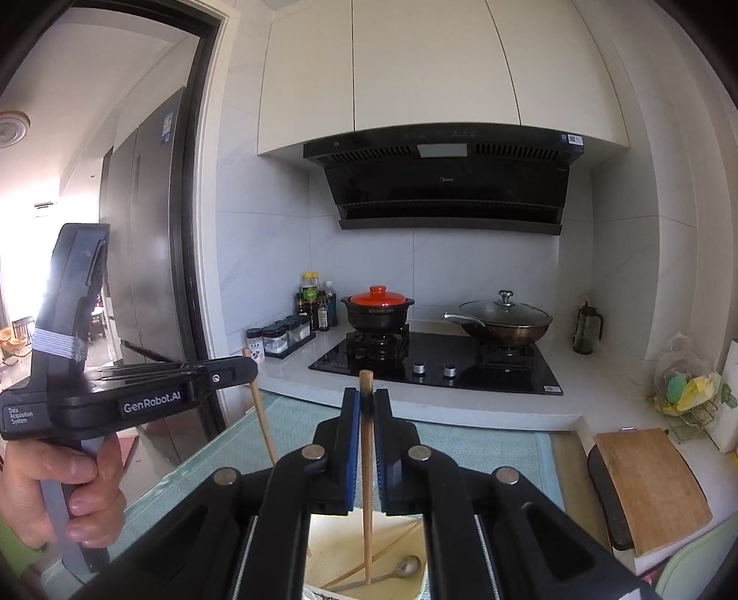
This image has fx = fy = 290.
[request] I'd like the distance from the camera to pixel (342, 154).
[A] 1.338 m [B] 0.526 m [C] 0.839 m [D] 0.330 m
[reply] C
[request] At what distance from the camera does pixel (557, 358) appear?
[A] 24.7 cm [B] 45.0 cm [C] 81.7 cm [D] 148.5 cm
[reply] C
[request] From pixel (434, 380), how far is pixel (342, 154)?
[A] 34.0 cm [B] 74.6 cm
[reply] B
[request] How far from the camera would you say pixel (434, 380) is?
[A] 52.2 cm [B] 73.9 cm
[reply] B
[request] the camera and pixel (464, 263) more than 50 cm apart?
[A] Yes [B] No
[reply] A
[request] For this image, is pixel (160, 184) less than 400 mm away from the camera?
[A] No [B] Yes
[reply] A
